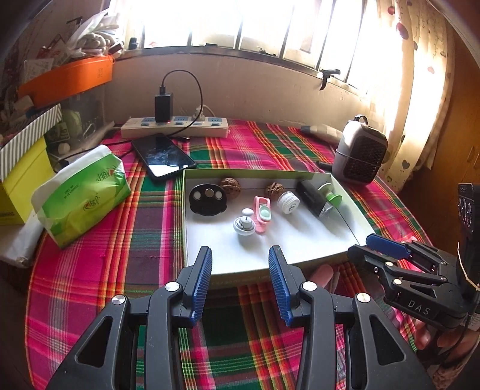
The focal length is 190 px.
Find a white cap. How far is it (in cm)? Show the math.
Pixel: (288, 203)
Opposite edges: (280, 210), (295, 195)
Span in the image = √((295 − 280)² + (210 − 195)²) = 21 px
Actual span ≈ 2.8 cm
Depth = focal length × actual span ÷ span in the image = 190 × 2.8 ÷ 21 = 25.3 cm
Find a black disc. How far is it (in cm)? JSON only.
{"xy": [207, 198], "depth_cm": 22.1}
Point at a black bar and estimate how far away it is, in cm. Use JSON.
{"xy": [312, 198], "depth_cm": 25.4}
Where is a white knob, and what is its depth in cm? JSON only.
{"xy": [244, 225], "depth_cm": 20.2}
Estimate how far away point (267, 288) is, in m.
0.169
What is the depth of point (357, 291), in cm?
17.5
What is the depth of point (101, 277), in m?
0.140
